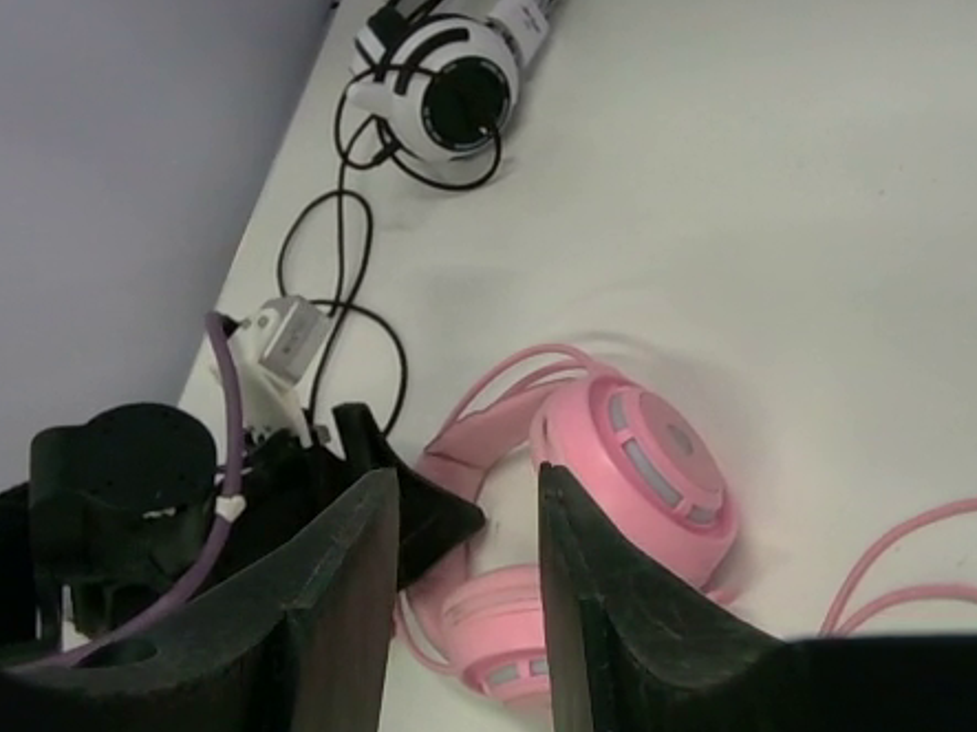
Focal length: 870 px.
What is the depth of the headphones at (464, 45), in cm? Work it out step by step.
Physical size: about 11.3 cm
Edge pixels: (381, 8), (526, 73)
Apparent size = sqrt((526 - 381)^2 + (73 - 8)^2) = 159 px
Depth = focal length * physical size / apparent size = 870 * 11.3 / 159 = 61.8 cm
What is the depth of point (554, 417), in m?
0.375
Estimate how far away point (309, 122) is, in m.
0.824
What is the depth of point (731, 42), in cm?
51.6
